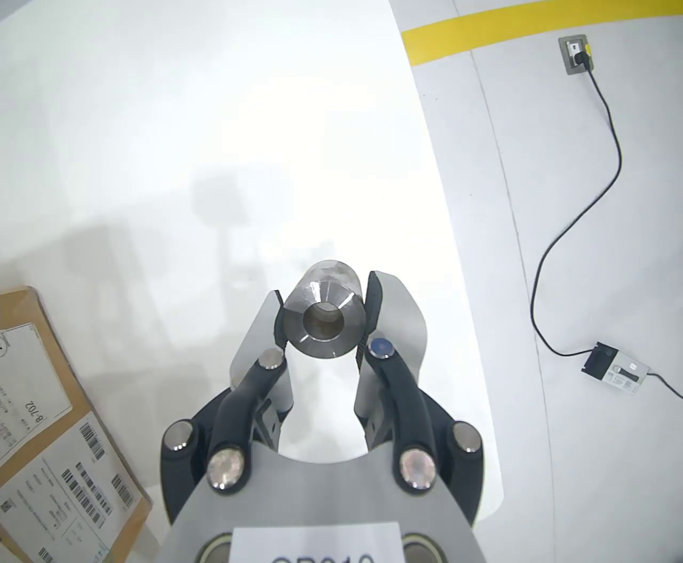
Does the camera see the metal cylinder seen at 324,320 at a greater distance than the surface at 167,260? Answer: No
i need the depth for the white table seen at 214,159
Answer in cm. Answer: About 18.2cm
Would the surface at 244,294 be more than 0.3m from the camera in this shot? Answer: No
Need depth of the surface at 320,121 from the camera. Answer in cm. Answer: About 18.2cm
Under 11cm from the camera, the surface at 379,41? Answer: No
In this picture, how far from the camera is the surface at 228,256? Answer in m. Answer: About 0.199m
